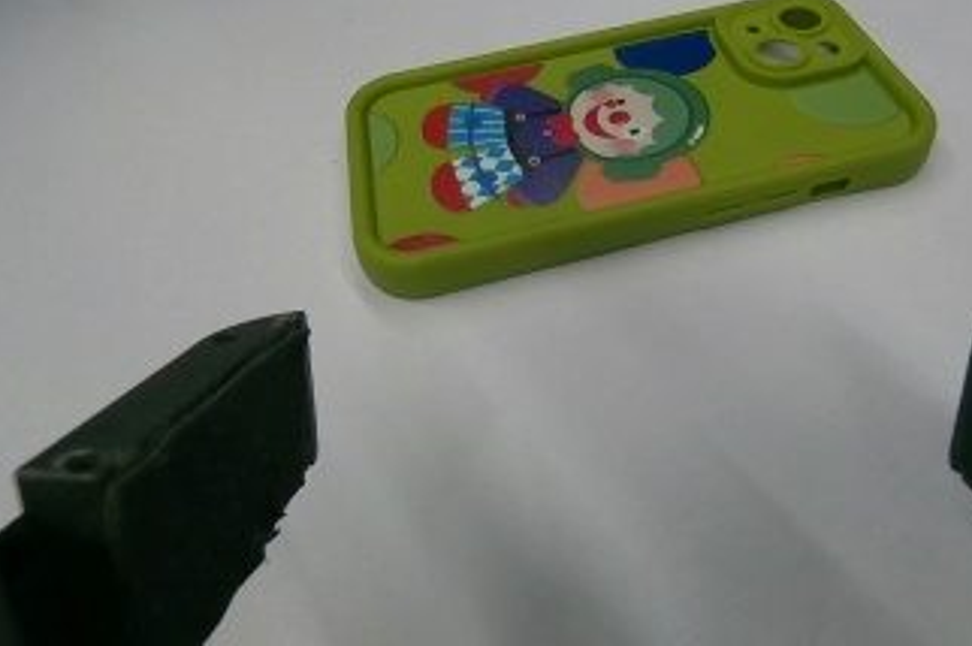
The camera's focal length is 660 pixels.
Estimate the physical length of the green case from the picture. Tell me briefly. Answer: close to 14.8 cm
What is the distance between the camera and the green case? Tell me briefly. Answer: Depth: 17.1 cm.
